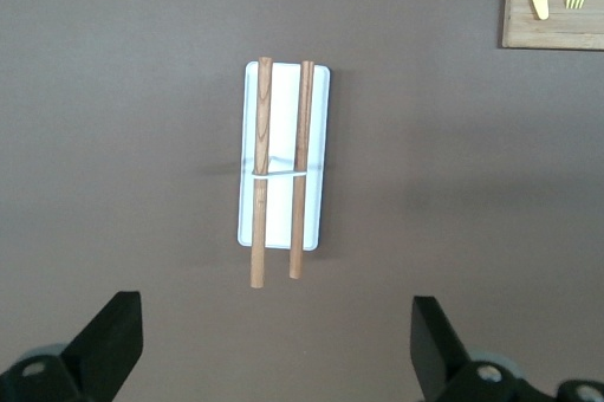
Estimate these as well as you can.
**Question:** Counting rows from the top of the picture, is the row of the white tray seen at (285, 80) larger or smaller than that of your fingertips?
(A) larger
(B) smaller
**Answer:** B

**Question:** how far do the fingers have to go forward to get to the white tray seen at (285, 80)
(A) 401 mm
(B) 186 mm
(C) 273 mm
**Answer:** A

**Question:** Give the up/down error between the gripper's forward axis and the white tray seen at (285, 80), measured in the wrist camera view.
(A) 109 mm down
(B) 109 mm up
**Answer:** B

